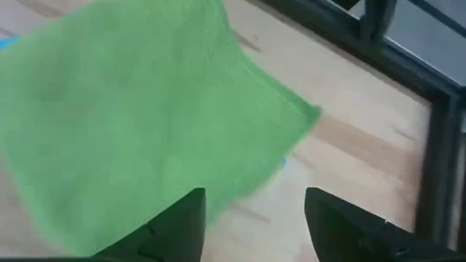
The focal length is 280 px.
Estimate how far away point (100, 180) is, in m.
0.181
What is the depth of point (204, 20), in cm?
22.4
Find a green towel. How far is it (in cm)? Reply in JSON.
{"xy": [124, 104], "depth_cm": 19.4}
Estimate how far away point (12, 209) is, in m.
0.164
